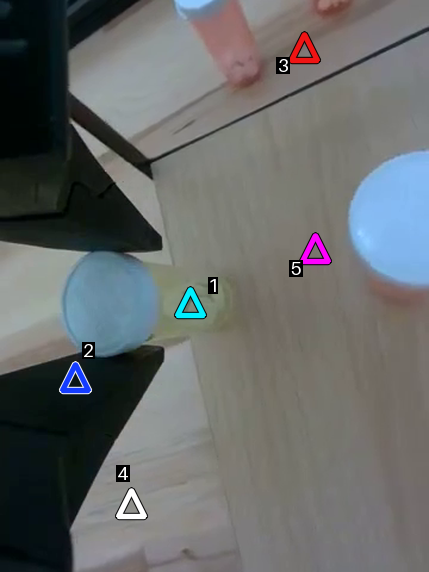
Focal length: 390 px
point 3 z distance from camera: 19.3 centimetres
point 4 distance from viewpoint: 20.5 centimetres
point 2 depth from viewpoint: 8.2 centimetres
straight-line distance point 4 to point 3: 25.3 centimetres
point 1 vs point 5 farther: Point 5
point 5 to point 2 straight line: 9.0 centimetres
